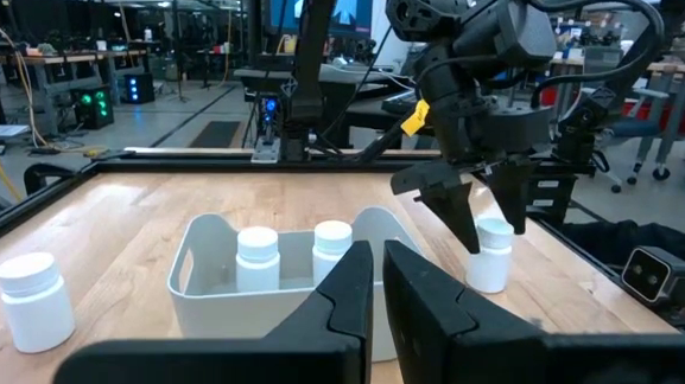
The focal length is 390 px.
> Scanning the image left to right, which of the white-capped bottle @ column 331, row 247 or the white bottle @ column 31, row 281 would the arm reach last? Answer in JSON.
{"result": "the white-capped bottle"}
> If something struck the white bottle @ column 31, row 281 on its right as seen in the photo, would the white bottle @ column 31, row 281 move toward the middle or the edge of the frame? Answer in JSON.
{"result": "the edge"}
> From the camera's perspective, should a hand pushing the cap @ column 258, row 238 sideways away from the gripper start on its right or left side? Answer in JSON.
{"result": "right"}
